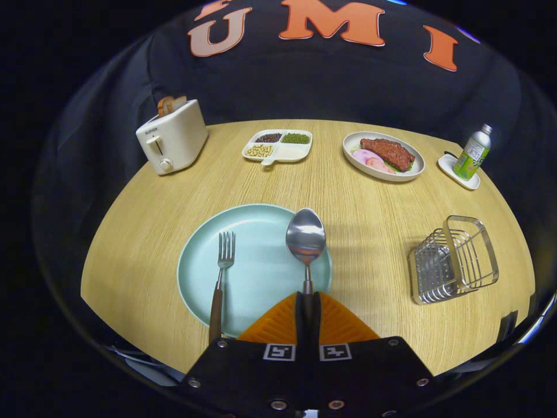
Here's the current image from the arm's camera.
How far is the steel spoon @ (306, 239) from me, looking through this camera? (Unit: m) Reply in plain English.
The steel spoon @ (306, 239) lies at roughly 0.168 m from the camera.
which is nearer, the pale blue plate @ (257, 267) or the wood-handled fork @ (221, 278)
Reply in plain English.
Weighing the pale blue plate @ (257, 267) against the wood-handled fork @ (221, 278) for camera distance, the nearer is the wood-handled fork.
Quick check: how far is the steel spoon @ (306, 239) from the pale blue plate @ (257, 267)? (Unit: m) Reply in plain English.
In the real scene, the steel spoon @ (306, 239) and the pale blue plate @ (257, 267) are separated by 0.096 m, point to point.
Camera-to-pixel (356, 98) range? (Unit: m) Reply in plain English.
The distance from the camera to pixel (356, 98) comes out to 0.532 m.
